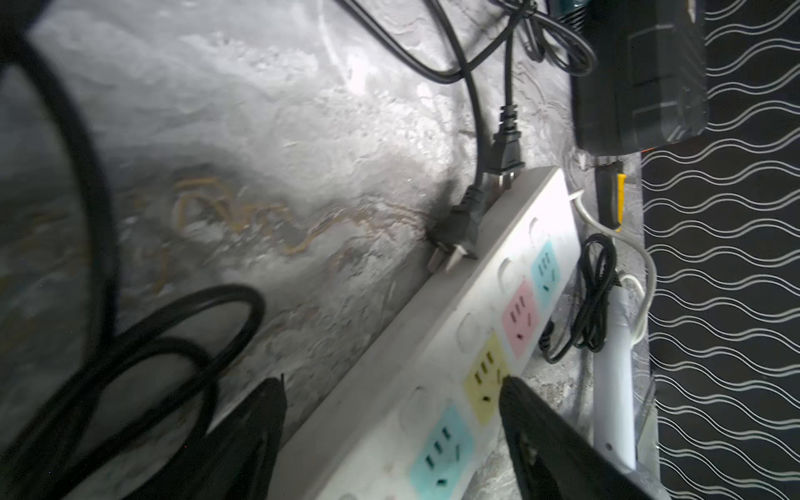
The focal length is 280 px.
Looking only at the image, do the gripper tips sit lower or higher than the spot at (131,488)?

Higher

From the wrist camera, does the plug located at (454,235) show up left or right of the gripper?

Right

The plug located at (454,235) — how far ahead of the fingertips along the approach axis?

68 millimeters

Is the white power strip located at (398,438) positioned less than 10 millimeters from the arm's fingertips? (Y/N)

N

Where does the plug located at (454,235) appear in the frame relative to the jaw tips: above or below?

Above

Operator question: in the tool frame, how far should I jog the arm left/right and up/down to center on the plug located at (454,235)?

31 millimeters right, then 23 millimeters up

